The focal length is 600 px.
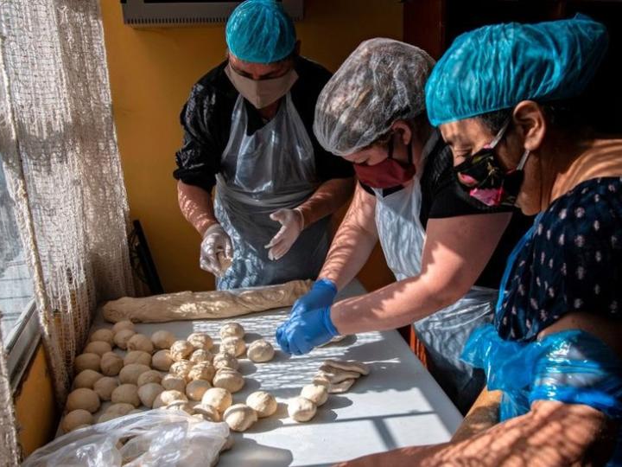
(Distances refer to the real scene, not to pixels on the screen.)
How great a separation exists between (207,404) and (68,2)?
128 cm

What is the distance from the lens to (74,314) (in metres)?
1.79

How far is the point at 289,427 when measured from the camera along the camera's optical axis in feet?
4.59

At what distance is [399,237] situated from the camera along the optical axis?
162cm

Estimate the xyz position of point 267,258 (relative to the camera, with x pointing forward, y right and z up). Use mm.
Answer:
(2302, -166, -94)

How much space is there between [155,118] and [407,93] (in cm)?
182

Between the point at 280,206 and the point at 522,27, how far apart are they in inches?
52.7

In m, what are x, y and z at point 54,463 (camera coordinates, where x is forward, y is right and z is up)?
(1.22, -0.51, -0.46)

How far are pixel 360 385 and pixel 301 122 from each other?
0.93 meters

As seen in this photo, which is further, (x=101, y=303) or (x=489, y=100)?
(x=101, y=303)

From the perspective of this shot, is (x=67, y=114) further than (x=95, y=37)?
No

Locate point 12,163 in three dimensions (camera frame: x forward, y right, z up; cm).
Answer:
(140, -68, 16)

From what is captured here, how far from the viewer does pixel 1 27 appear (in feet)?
4.42

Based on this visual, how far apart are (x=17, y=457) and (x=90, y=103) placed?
4.11ft

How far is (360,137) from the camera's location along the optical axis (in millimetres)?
1365

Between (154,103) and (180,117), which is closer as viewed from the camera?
(180,117)

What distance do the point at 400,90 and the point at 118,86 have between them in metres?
1.87

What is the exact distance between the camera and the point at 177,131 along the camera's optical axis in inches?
115

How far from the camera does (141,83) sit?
2822 mm

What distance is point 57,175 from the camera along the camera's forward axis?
167cm

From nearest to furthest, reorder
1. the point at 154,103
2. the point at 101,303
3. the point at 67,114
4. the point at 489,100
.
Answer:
the point at 489,100, the point at 67,114, the point at 101,303, the point at 154,103

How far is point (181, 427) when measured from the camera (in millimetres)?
1298

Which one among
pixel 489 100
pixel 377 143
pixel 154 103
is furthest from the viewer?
pixel 154 103
